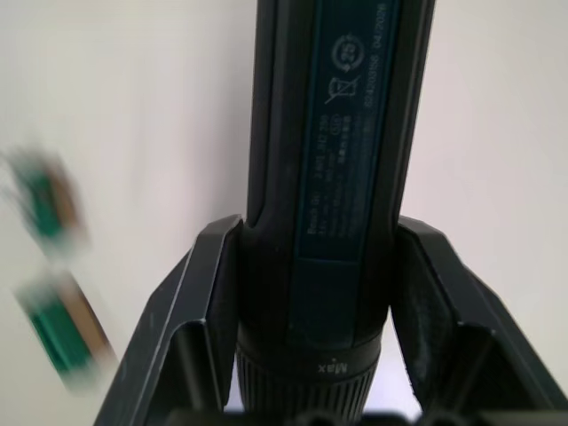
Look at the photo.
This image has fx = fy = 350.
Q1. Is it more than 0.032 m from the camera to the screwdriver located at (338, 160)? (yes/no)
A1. yes

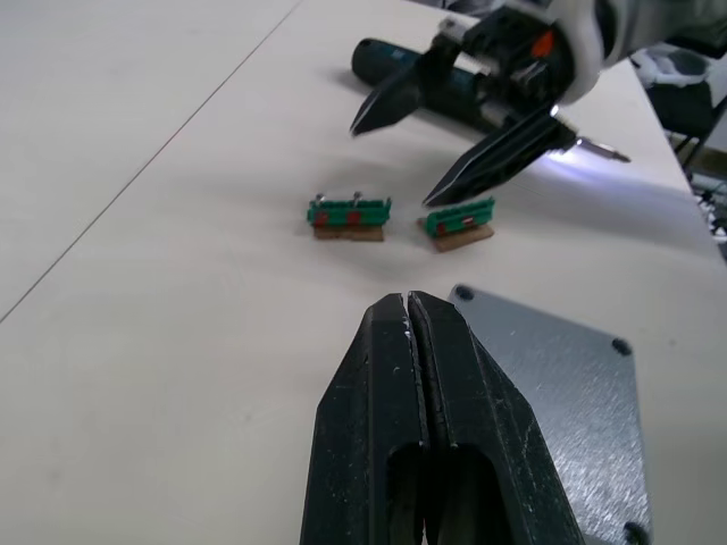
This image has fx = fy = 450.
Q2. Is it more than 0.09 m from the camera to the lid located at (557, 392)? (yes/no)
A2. yes

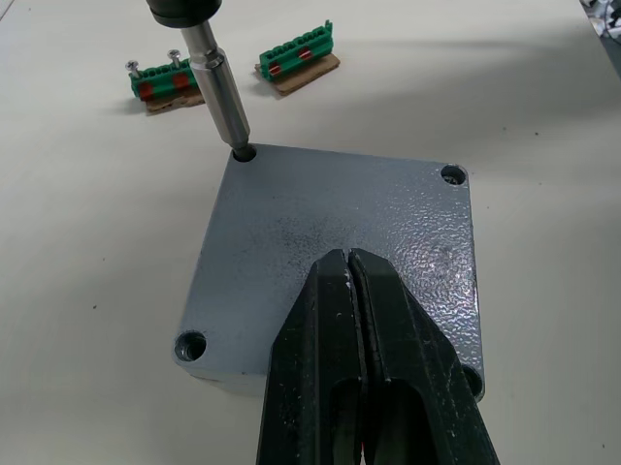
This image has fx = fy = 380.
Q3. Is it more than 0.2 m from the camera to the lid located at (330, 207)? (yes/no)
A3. no

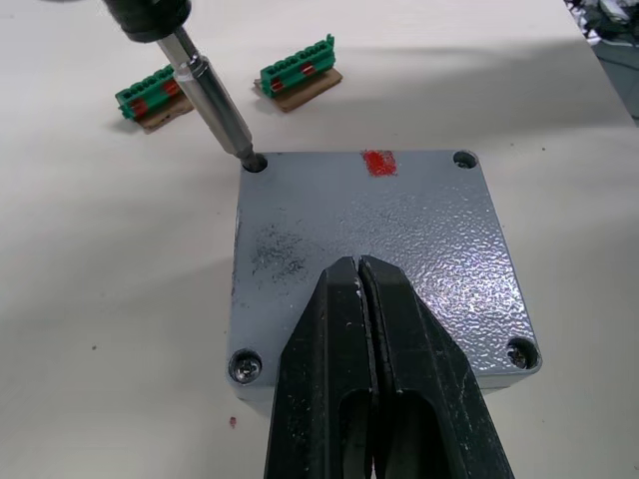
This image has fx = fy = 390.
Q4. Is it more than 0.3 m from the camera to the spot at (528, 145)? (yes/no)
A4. no

